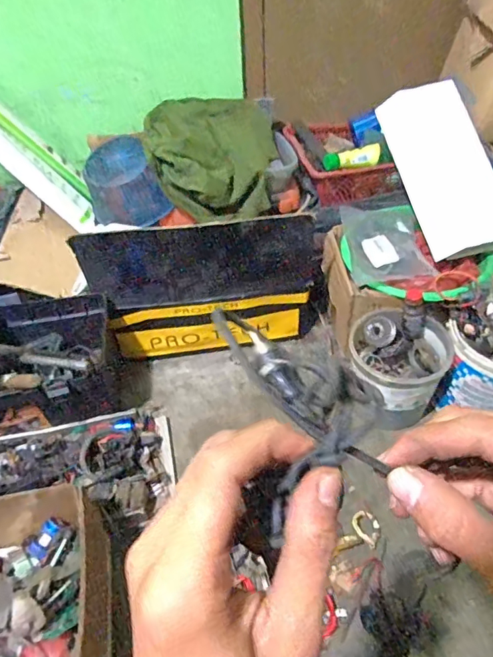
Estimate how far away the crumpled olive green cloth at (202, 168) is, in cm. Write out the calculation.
Opposite edges: (145, 150), (277, 150)
True span ≈ 27.3 cm
Span in the image = 277 − 145 = 132 px
Focal length ≈ 480 px
Distance from the camera = focal length × true span ÷ span in the image = 480 × 27.3 ÷ 132 = 99.3 cm
